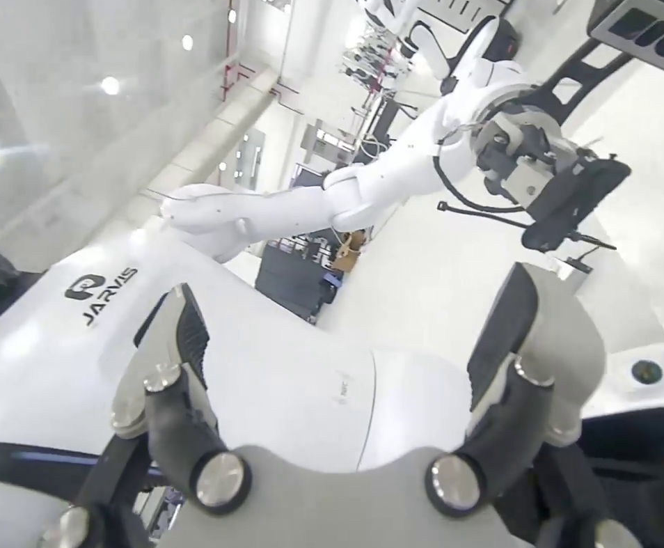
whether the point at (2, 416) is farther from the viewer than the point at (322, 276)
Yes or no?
no
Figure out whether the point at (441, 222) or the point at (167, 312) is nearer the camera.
the point at (167, 312)
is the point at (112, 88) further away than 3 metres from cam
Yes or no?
yes
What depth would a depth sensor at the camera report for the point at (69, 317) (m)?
0.307 metres
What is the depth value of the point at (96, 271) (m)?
0.341 metres
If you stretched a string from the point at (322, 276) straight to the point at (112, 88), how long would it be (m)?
4.277 metres
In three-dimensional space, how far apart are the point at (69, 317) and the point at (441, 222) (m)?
2.591 metres
